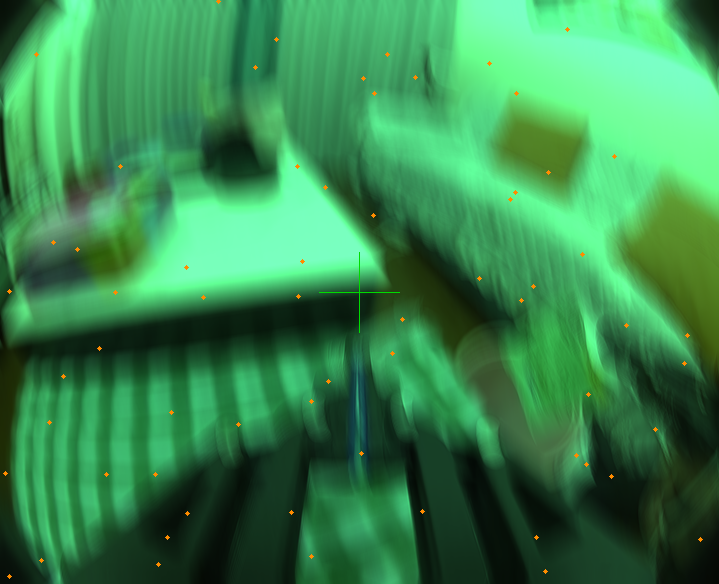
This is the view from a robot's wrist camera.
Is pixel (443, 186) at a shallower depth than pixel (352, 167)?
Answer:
yes
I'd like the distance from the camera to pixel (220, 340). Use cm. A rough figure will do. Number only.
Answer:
29
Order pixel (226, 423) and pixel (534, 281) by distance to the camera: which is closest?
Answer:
pixel (226, 423)
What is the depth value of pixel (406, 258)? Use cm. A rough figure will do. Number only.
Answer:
114
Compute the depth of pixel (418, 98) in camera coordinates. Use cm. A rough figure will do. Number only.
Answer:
180
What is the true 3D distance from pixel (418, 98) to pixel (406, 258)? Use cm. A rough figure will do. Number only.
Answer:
160
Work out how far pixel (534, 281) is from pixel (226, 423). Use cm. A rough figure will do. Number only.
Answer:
74
